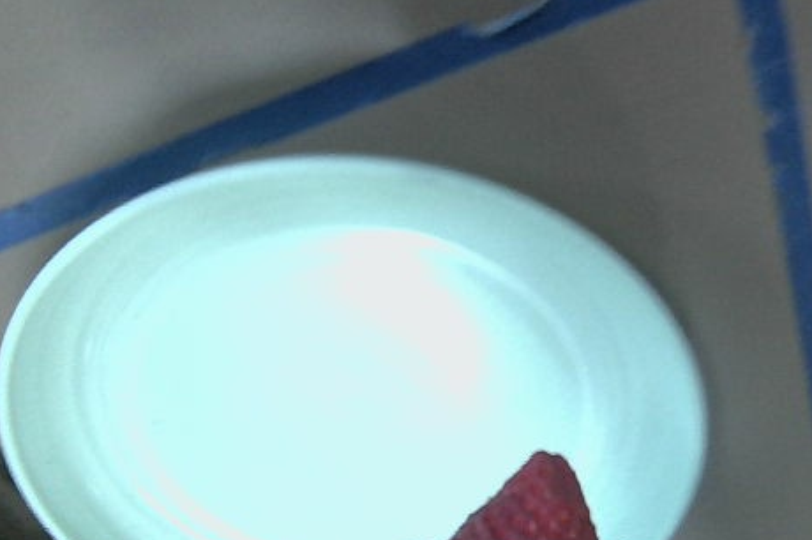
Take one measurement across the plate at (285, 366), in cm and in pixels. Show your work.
Actual size ~ 18.4 cm
Edges: (16, 483), (658, 301)
Apparent size = sqrt((658 - 16)**2 + (483 - 301)**2) = 667 px
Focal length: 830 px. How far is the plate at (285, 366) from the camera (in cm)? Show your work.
Distance from the camera = focal length * actual size / apparent size = 830 * 18.4 / 667 = 22.9 cm
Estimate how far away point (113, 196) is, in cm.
20.8
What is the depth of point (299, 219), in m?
0.200
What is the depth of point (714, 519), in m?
0.294
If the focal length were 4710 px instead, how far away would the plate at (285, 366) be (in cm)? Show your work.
Distance from the camera = focal length * actual size / apparent size = 4710 * 18.4 / 667 = 129.9 cm
